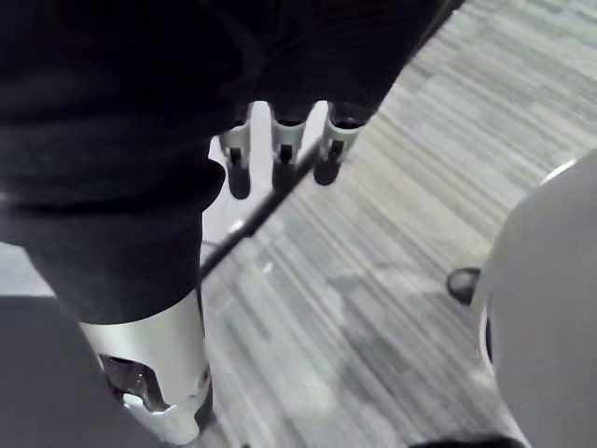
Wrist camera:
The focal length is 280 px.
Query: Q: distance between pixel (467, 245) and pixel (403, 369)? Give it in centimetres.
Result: 26 centimetres
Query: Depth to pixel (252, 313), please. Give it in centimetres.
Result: 70 centimetres
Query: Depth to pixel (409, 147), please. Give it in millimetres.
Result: 597 millimetres
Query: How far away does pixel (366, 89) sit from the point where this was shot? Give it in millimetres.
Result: 73 millimetres
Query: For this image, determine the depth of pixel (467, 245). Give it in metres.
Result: 0.52 metres
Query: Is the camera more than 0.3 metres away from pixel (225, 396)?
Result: yes
